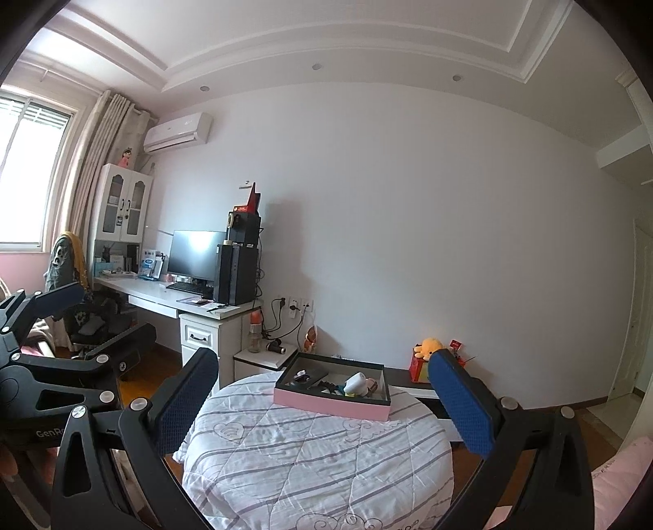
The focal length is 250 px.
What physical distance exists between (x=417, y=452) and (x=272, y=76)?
2.442 m

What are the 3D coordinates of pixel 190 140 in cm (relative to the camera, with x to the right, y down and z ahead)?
(-118.5, -125.9, 180.3)

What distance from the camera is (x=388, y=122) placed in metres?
1.586

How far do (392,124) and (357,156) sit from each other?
405 mm

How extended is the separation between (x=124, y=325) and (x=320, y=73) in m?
2.564

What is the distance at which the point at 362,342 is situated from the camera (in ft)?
5.409

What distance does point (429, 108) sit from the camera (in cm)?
151.2

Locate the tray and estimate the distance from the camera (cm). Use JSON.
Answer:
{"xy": [331, 402], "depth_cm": 53.7}

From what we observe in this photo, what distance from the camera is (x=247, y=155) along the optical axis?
180.7 centimetres

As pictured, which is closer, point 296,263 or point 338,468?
point 338,468

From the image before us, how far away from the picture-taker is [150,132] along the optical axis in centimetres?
185.1

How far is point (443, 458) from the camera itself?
0.365m

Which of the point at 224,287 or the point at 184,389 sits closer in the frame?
the point at 184,389

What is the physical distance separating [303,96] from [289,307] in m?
1.737

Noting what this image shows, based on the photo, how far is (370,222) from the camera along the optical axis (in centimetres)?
163.0

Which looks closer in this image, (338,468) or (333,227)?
(338,468)

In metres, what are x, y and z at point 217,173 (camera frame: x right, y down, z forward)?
(-0.873, -0.893, 1.864)

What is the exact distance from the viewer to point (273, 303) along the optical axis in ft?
5.772
